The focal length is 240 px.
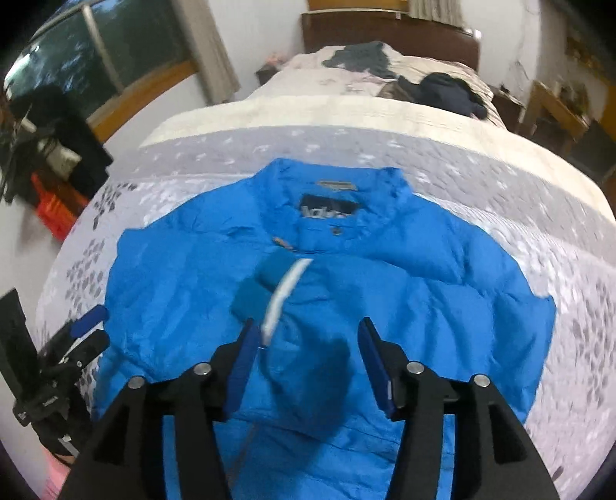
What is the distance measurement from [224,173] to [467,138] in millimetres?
445

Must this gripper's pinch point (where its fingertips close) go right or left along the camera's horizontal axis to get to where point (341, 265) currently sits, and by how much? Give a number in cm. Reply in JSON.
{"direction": "right", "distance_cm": 2.8}

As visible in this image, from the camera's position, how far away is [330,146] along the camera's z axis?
342mm

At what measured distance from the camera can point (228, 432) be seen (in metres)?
0.15

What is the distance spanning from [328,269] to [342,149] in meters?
0.22

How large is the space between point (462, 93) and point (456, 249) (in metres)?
0.54

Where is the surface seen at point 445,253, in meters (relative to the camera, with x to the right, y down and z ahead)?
(0.130, -0.007, 0.199)

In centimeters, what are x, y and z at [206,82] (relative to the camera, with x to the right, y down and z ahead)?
(-84.6, -146.9, 139.4)

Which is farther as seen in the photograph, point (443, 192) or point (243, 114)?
point (243, 114)

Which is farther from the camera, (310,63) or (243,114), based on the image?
(310,63)

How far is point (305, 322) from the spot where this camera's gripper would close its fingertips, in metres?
0.06

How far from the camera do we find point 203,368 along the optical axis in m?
0.07

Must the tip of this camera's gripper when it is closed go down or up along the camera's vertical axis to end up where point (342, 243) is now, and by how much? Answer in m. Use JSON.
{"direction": "up", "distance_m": 0.054}

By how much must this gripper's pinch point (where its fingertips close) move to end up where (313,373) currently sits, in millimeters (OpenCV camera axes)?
(2, 48, 34)

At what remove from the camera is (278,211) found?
0.859 feet

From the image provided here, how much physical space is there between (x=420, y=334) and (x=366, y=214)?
5.25 inches

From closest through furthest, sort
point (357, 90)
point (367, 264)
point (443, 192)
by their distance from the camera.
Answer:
1. point (367, 264)
2. point (443, 192)
3. point (357, 90)

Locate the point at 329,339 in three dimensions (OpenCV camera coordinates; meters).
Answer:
(0.016, 0.060, 0.173)

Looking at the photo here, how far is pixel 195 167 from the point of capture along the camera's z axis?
38.0cm

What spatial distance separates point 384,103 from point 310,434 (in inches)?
22.58

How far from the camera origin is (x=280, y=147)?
0.36m

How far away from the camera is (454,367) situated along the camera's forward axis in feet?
0.48

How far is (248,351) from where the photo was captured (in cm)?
9.6

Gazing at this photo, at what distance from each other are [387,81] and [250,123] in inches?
53.41

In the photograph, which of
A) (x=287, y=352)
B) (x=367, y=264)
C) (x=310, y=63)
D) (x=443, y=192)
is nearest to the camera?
(x=287, y=352)

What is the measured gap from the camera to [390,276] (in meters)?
0.20

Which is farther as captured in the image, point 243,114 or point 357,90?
point 357,90
